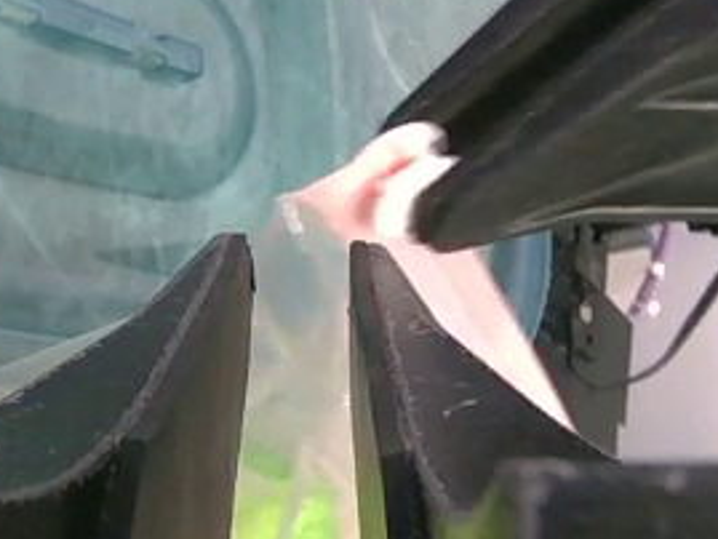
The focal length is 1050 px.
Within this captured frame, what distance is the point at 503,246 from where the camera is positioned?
51.7cm

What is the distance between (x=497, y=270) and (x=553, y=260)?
6.6 centimetres

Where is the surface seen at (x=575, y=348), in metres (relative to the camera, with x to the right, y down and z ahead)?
(0.116, 0.041, 0.572)

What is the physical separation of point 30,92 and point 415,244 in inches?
8.72

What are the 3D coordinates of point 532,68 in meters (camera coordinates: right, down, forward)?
(0.025, -0.030, 0.151)

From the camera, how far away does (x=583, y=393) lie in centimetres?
57.6

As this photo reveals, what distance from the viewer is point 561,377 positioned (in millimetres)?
560

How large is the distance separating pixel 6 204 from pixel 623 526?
1.042 feet

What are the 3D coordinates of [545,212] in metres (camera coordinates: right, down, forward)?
(0.029, -0.009, 0.161)

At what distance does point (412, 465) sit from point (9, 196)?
0.28 metres

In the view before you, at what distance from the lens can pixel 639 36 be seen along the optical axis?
141mm

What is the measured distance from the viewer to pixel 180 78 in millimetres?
391

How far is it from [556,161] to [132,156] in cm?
24.4

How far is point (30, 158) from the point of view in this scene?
33.5 centimetres

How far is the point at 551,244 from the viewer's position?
1.840 ft

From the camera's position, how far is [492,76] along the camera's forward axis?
15.0 centimetres

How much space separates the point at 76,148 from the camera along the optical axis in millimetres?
349

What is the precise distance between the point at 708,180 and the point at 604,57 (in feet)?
0.13
